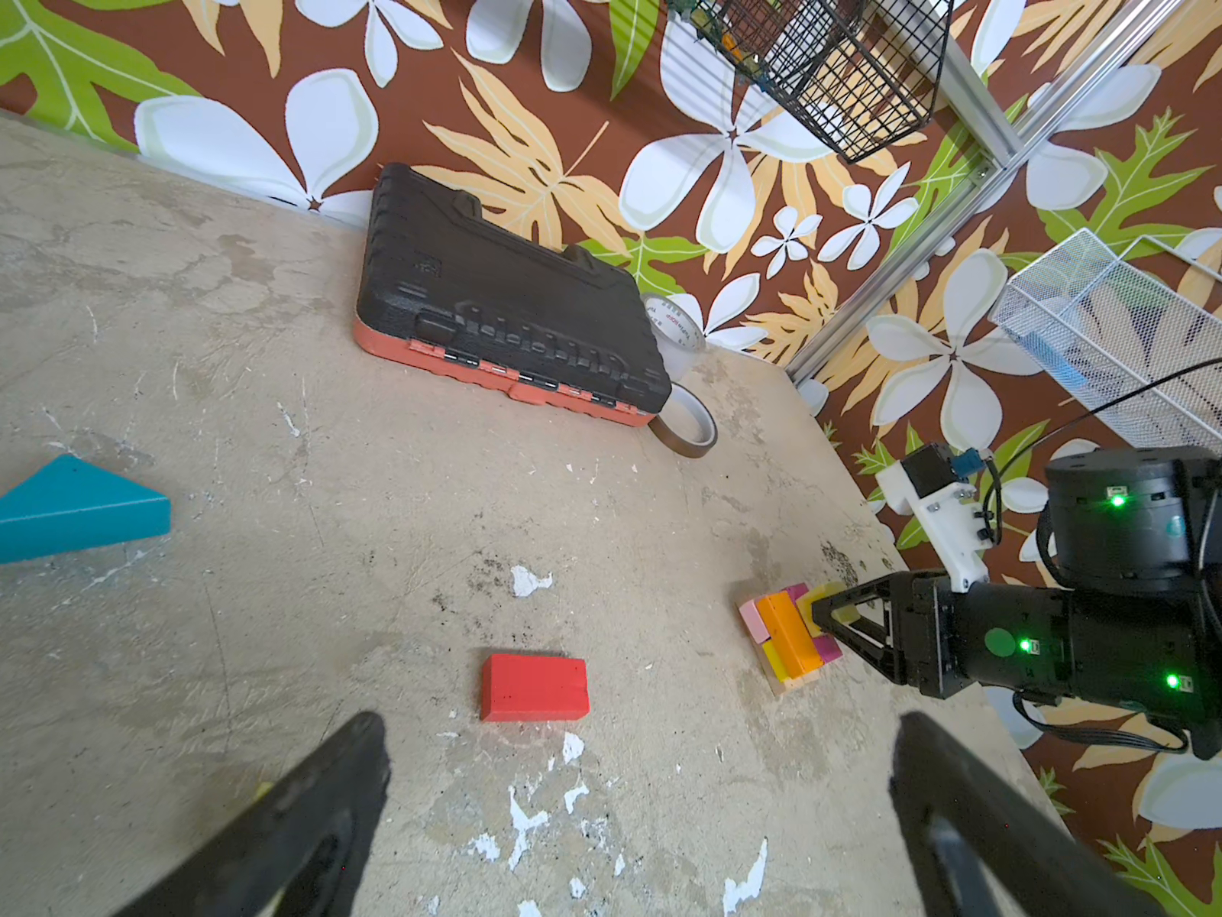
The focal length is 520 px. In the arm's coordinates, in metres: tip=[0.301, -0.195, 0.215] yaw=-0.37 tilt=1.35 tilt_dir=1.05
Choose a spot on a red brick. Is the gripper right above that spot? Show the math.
Red brick: at (535, 686)
Where the gripper would land: below the image
Offset right in the image ~ 0.052 m
Offset up in the image ~ 0.098 m
Image right, in the arm's axes = (cos(yaw), sin(yaw)) = (cos(-0.37), sin(-0.37)) = (0.932, -0.362)
Image up, in the arm's axes = (-sin(yaw), cos(yaw)) = (0.362, 0.932)
Move = offset right * image right + offset up * image up = 0.052 * (0.932, -0.362) + 0.098 * (0.362, 0.932) = (0.084, 0.073) m
New position = tip + move = (0.301, -0.195) + (0.084, 0.073) = (0.385, -0.122) m
Distance to move = sqrt(0.084**2 + 0.073**2) = 0.111 m
Lined up (within 0.02 m)? 0.111 >= 0.02, so no
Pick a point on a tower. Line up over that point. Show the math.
Tower: at (762, 627)
Where the gripper would land: below the image
Offset right in the image ~ 0.229 m
Offset up in the image ~ 0.179 m
Image right, in the arm's axes = (cos(yaw), sin(yaw)) = (cos(-0.37), sin(-0.37)) = (0.932, -0.362)
Image up, in the arm's axes = (-sin(yaw), cos(yaw)) = (0.362, 0.932)
Move = offset right * image right + offset up * image up = 0.229 * (0.932, -0.362) + 0.179 * (0.362, 0.932) = (0.278, 0.084) m
New position = tip + move = (0.301, -0.195) + (0.278, 0.084) = (0.579, -0.111) m
Distance to move = sqrt(0.278**2 + 0.084**2) = 0.290 m
Lined up before moving (within 0.02 m)? 0.290 >= 0.02, so no
